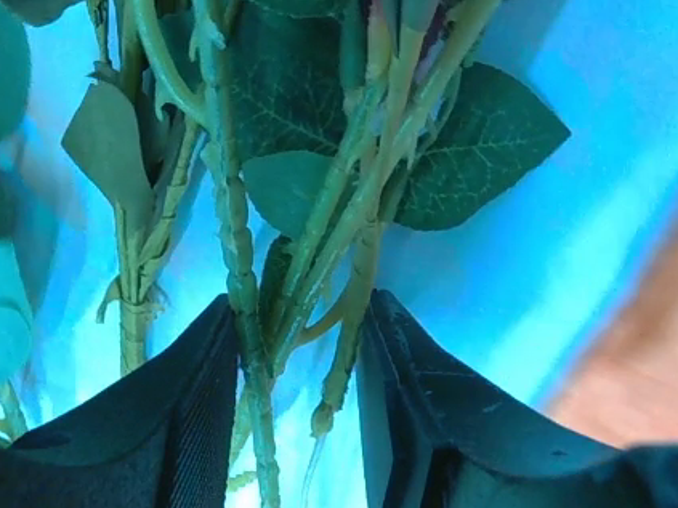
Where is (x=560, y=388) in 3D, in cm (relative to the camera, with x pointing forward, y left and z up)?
(14.8, -4.6, -2.8)

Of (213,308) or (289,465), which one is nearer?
(213,308)

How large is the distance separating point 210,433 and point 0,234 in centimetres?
9.2

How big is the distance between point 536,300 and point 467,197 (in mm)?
29

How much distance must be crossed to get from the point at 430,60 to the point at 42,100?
91mm

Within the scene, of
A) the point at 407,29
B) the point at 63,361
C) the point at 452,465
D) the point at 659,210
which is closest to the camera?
the point at 452,465

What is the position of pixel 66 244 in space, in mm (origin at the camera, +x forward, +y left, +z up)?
(166, 67, 2)

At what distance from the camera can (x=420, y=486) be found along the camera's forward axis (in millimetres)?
78

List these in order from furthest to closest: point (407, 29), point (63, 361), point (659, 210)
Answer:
point (63, 361) > point (659, 210) > point (407, 29)

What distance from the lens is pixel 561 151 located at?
129 mm

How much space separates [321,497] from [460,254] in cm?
7.6

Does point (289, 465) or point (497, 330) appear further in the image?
point (289, 465)

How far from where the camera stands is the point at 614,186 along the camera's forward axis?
0.425 ft

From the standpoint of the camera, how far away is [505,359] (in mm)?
149

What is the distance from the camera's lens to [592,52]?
121mm

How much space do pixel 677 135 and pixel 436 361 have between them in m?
0.061

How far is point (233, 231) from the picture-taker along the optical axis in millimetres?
127

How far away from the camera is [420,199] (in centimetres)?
12.9

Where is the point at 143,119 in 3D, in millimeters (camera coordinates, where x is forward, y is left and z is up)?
(132, 38, 26)

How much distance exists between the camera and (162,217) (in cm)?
14.2

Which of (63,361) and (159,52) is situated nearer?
(159,52)

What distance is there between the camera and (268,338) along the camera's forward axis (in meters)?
0.134

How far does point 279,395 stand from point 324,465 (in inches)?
0.97
